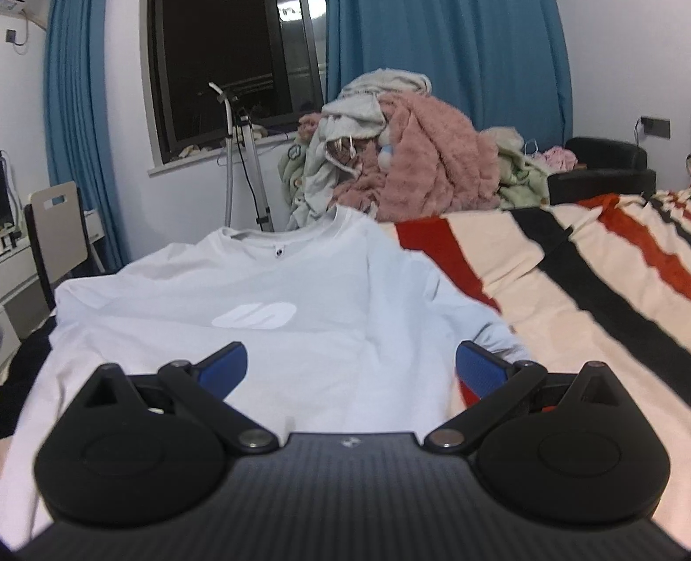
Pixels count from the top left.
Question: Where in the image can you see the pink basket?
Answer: No pink basket in view, so I can't say.

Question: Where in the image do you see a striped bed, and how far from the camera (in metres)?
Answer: <588, 276>, 0.359 metres

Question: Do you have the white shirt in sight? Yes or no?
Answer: yes

